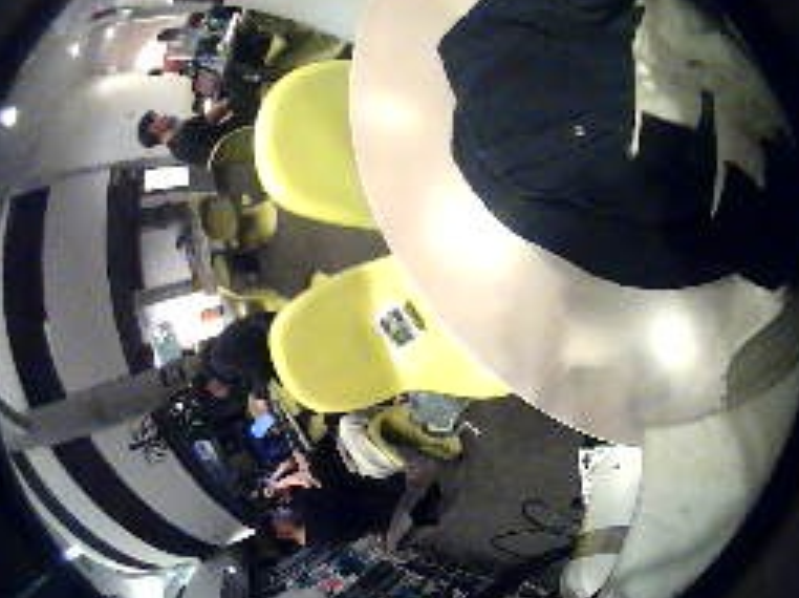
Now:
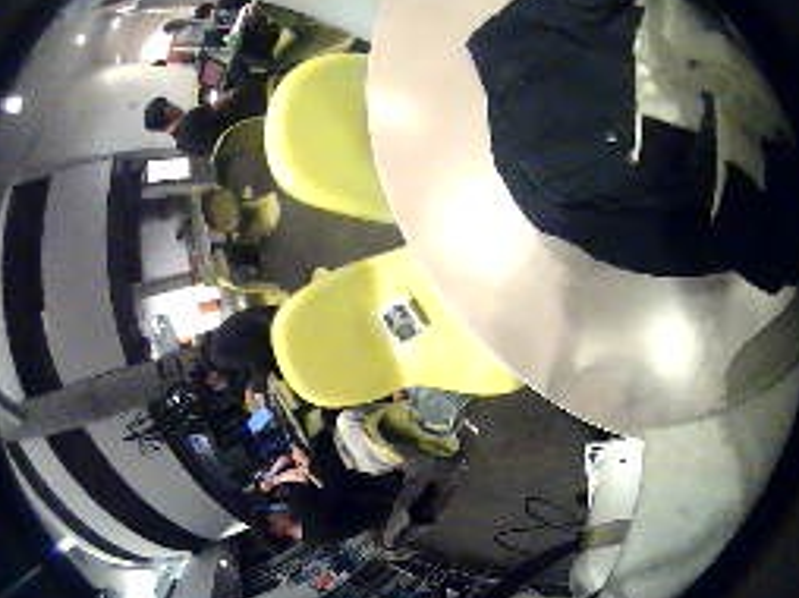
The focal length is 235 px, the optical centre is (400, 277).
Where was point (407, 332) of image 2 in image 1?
[403, 336]
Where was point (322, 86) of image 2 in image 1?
[309, 93]
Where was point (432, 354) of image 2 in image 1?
[428, 358]
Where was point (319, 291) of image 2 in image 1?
[315, 297]
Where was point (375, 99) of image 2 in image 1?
[356, 102]
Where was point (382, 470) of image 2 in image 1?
[382, 473]
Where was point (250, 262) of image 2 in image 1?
[249, 269]
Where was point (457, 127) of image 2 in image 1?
[436, 130]
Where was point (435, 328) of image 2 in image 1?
[431, 333]
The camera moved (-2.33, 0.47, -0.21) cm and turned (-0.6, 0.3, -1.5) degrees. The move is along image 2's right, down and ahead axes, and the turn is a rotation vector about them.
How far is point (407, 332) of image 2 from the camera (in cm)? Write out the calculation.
Same point in image 1: (403, 336)
Lens distortion: small
With the camera's turn undone = (403, 336) rotated by (0.6, -0.3, 1.5) degrees = (400, 333)
Shift in x = 400 - 407 = -7 px, too small to triangulate
Depth by eye ~ 77.8 cm
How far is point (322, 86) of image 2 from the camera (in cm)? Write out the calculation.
Same point in image 1: (309, 93)
Lens distortion: too large to triangulate
Depth by eye ~ 42.1 cm
